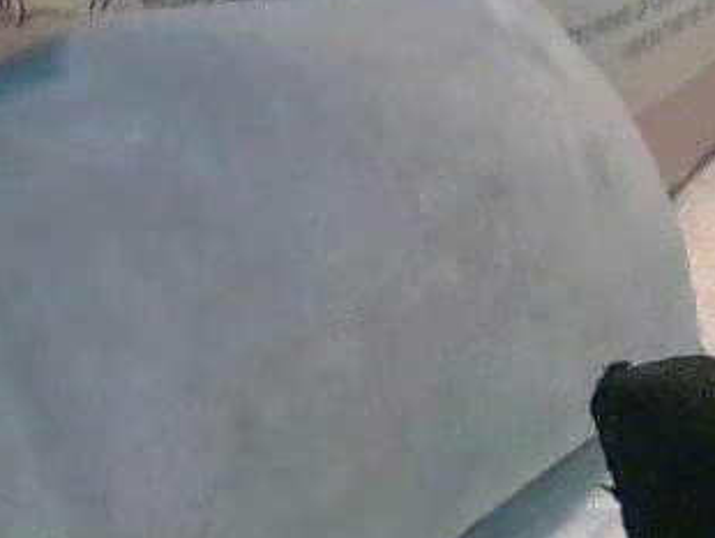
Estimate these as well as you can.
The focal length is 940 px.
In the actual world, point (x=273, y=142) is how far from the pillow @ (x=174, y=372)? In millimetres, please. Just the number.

85

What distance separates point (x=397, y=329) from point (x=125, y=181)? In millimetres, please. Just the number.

93

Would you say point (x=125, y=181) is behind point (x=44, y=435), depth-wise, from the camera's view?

yes

